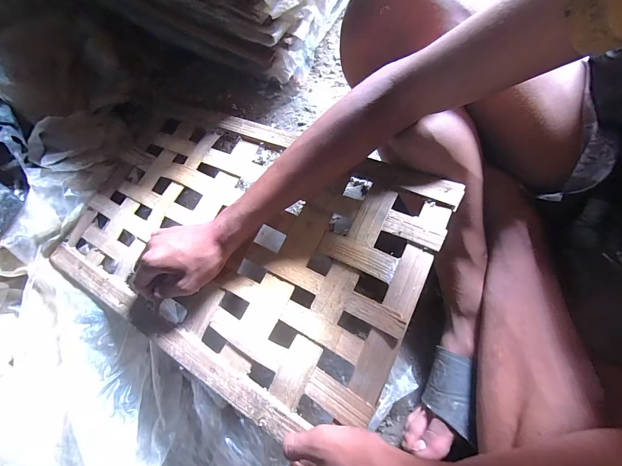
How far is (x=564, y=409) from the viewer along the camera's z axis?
0.245m

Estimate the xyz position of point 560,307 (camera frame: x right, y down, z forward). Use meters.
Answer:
(0.261, 0.078, 0.293)

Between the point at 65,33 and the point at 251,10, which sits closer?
the point at 251,10

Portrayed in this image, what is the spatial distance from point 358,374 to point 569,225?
0.304 meters

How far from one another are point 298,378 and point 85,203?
460mm

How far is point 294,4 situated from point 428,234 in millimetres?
391

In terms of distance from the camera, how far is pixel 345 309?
31.0 centimetres

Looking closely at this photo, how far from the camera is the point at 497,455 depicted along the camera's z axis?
0.709ft

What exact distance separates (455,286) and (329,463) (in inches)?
9.79

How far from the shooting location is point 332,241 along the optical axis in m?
0.338

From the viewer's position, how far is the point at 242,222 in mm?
319

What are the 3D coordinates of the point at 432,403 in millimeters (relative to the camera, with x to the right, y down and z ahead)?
(146, 206, 337)

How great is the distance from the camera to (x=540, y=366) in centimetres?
27.3

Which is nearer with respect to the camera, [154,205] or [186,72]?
[154,205]

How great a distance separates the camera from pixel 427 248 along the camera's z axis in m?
0.309

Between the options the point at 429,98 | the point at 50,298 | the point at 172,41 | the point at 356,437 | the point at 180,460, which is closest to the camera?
the point at 356,437

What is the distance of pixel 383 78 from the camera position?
0.895 feet

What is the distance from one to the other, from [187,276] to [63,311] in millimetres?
230

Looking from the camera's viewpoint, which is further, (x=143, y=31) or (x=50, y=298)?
(x=143, y=31)

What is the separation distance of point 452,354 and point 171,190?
46.1 centimetres

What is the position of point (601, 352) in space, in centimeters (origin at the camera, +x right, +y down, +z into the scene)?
(30.6, 12.6, 29.5)

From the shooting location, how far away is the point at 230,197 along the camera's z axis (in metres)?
0.410

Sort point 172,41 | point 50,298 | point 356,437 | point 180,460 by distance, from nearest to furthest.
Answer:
point 356,437 < point 180,460 < point 50,298 < point 172,41
